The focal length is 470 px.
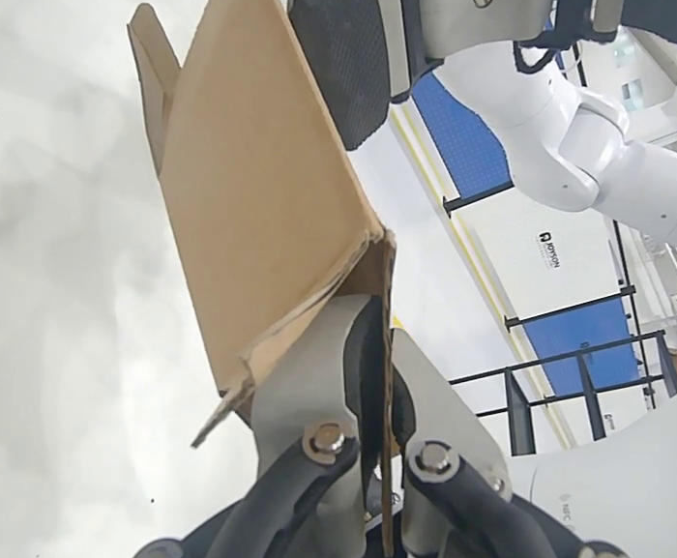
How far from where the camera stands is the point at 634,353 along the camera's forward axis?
275.3 centimetres

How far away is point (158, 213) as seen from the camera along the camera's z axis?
0.368m

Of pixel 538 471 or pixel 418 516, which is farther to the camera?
pixel 538 471

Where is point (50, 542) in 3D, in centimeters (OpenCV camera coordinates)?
(-14.5, 13.1, 22.5)

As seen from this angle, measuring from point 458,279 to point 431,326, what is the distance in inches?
33.97

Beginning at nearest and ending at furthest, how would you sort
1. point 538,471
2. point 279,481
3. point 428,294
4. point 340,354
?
1. point 279,481
2. point 340,354
3. point 538,471
4. point 428,294

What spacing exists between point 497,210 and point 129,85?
352.6cm

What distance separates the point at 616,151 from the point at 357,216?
1.529 feet

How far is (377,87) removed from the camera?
0.183 m

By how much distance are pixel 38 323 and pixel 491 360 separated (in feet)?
11.169

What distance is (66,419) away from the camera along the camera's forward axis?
0.842 ft

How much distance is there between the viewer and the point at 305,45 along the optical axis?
159mm

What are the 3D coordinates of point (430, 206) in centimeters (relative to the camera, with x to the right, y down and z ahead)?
(65.0, -50.7, 328.9)

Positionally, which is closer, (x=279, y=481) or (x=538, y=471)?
(x=279, y=481)

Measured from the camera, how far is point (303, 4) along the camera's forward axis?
153 mm

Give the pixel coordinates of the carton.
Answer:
(260,186)

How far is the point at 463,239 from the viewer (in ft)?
11.955

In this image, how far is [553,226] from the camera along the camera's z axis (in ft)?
11.585
